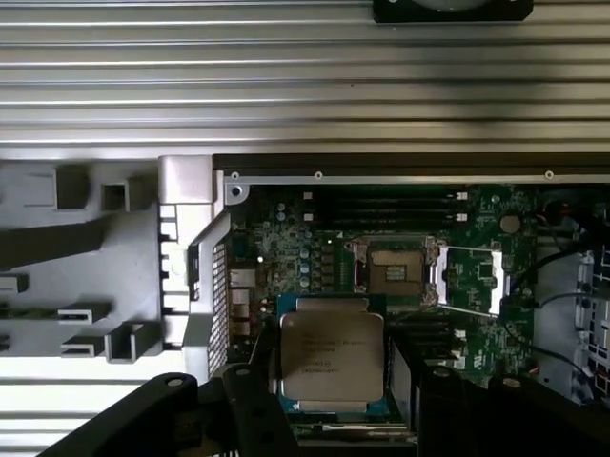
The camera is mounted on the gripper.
Between the socket at (398, 270) and the cpu at (331, 354), the one that lies farther from the camera is the socket.
The surface at (370, 375) and the surface at (341, 17) differ in depth, and the closer of them is the surface at (370, 375).
From where the picture was taken, the surface at (356, 174) is about 223 mm away.
The cpu at (331, 354) and the socket at (398, 270) sit about 251 mm from each other.
Relative to the camera, the surface at (67, 18) sits at a depth of 380 mm.
Measured from the camera, the surface at (523, 181) is 223 mm away.
The distance from the camera to the surface at (143, 309) is 395 mm.
